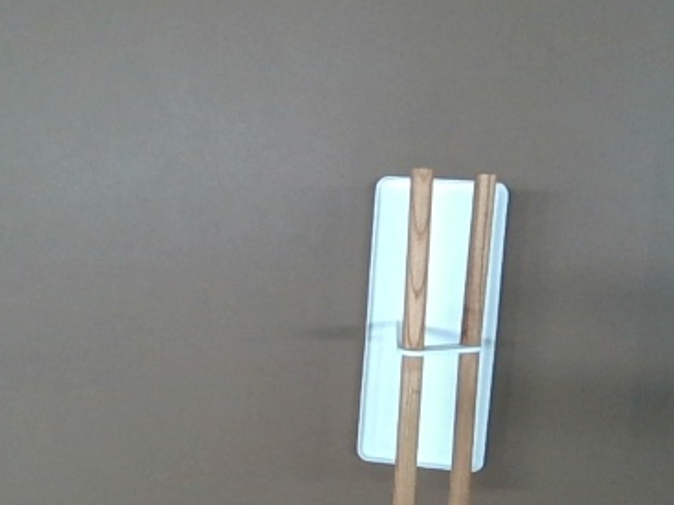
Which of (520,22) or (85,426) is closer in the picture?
(520,22)

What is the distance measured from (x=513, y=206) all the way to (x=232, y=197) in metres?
0.234

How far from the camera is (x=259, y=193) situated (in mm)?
606

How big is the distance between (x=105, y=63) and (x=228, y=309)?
0.237m

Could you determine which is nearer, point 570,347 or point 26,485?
point 570,347

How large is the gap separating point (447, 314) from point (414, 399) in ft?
0.316

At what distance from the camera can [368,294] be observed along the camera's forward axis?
1.970 feet

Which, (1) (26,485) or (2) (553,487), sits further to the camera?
(1) (26,485)

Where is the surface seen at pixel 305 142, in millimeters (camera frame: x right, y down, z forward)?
(-27, -92, 600)

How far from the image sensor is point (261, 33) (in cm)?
59.9

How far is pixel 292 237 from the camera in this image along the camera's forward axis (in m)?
0.605

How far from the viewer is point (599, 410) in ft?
1.931

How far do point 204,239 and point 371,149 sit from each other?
161mm

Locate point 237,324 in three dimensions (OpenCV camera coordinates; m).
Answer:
(-0.086, 0.062, 0.612)

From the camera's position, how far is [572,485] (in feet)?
1.945

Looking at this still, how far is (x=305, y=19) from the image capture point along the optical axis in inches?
23.45

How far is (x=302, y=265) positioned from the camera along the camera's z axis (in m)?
0.605

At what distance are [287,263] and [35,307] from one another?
23.3cm

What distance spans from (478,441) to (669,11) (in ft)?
1.217

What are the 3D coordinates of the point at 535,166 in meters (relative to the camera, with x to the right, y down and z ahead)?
(0.159, -0.069, 0.585)

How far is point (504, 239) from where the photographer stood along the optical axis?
588 millimetres
